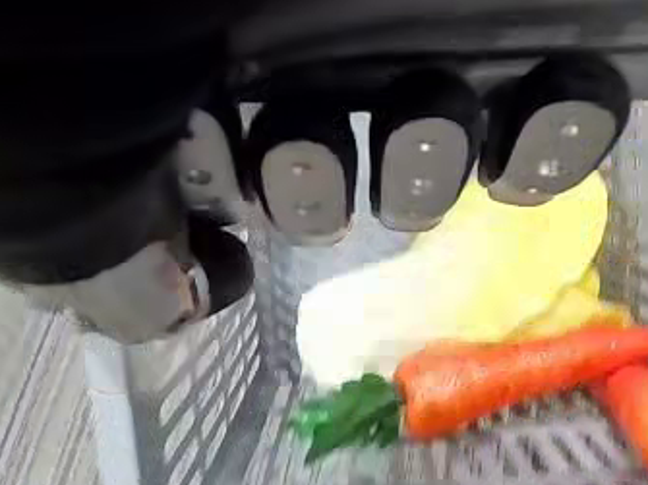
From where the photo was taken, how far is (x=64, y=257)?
7.5cm

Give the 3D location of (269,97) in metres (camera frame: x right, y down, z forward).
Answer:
(-0.008, -0.022, 0.090)

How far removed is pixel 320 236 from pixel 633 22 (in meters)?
0.055

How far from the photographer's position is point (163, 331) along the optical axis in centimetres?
10.2

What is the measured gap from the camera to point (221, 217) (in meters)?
0.100

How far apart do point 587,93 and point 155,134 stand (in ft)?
0.189

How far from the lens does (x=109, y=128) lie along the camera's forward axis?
0.063 metres

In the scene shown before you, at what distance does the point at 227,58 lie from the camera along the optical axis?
7.7 cm

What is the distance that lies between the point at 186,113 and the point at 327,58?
25 millimetres

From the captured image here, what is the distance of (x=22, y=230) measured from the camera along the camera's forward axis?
0.226 feet

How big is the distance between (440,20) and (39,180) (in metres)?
0.054

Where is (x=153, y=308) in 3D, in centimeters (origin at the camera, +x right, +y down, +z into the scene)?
(-2.8, 1.1, 9.5)

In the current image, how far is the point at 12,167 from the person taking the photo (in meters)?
0.062

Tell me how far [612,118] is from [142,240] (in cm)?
6.8

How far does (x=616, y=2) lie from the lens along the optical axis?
76 mm

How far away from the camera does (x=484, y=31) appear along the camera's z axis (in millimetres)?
80

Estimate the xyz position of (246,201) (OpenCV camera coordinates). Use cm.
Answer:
(-1.3, -0.7, 9.7)
